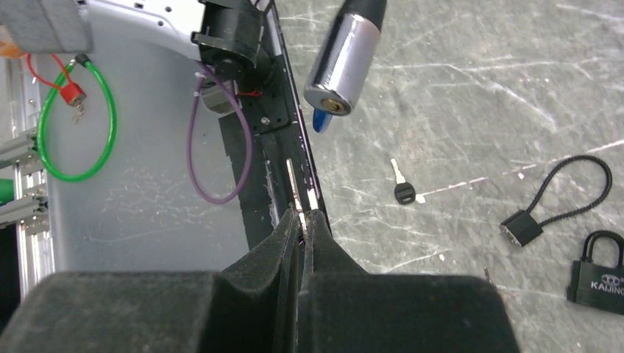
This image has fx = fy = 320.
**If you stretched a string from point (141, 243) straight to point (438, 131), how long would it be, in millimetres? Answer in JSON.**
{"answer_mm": 496}

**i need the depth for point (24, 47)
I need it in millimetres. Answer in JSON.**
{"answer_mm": 113}

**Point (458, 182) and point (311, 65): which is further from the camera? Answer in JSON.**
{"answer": "point (311, 65)"}

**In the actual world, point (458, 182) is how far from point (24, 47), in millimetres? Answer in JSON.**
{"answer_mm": 423}

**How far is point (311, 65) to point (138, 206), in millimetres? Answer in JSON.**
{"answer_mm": 369}

